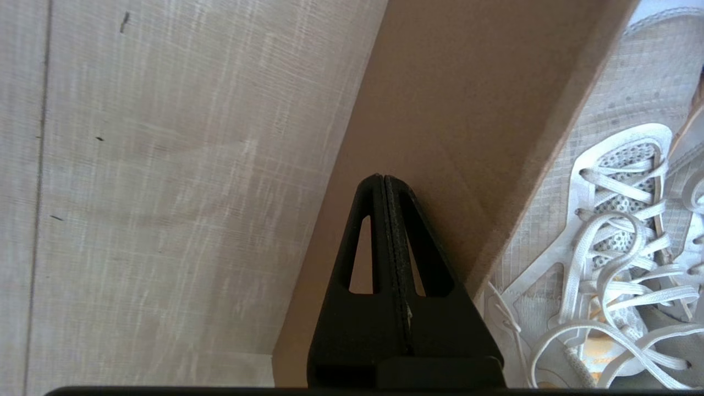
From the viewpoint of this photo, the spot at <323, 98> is 0.215 metres away.
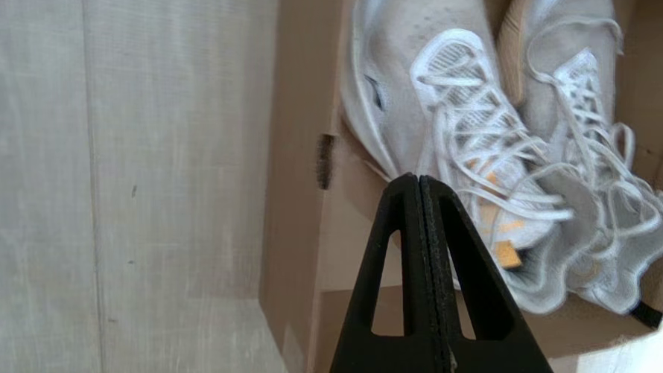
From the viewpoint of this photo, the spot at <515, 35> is 0.359 metres away.
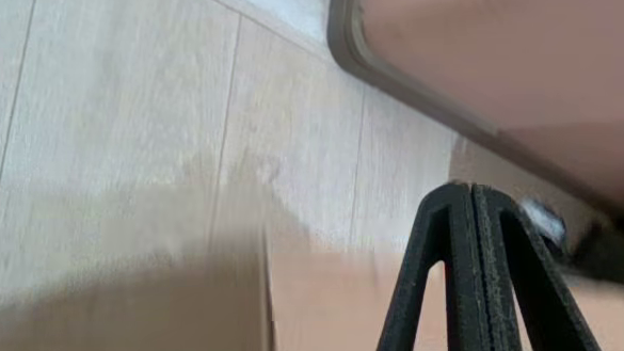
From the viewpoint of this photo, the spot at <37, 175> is 0.636 metres away.
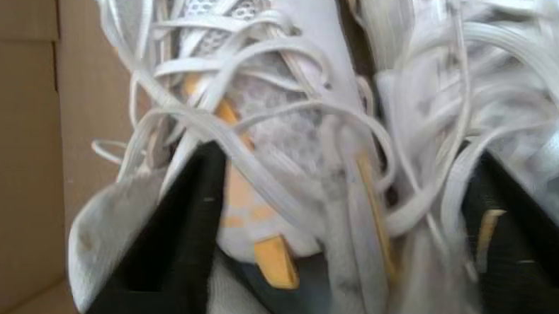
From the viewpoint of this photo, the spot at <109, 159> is 0.283 metres away.
